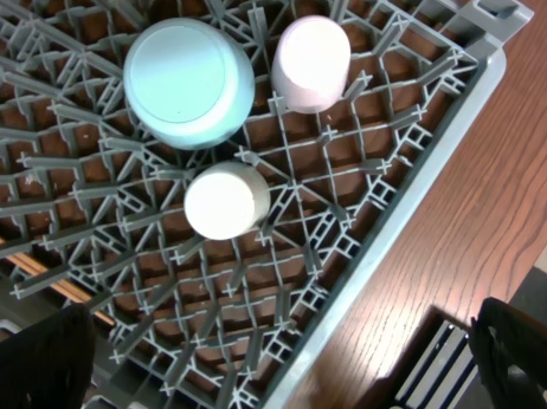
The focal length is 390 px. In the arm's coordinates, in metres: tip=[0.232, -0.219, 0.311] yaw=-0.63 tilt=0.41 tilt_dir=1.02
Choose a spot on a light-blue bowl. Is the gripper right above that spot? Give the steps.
Light-blue bowl: at (187, 71)
Where the gripper would land: (289, 221)
Gap right in the picture: about -0.084 m
Gap up in the picture: about 0.133 m
Picture right, in the arm's axes = (cos(yaw), sin(yaw)) = (cos(-0.63), sin(-0.63)) = (0.808, -0.589)
Picture up, in the arm's axes = (-sin(yaw), cos(yaw)) = (0.589, 0.808)
Move = gap right * picture right + gap up * picture up = -0.084 * (0.808, -0.589) + 0.133 * (0.589, 0.808) = (0.010, 0.157) m
New position = tip + move = (0.232, -0.219) + (0.010, 0.157) = (0.242, -0.062) m
Length of the move = sqrt(0.010^2 + 0.157^2) = 0.157 m
Lined up (within 0.02 m)? 0.157 >= 0.02, so no
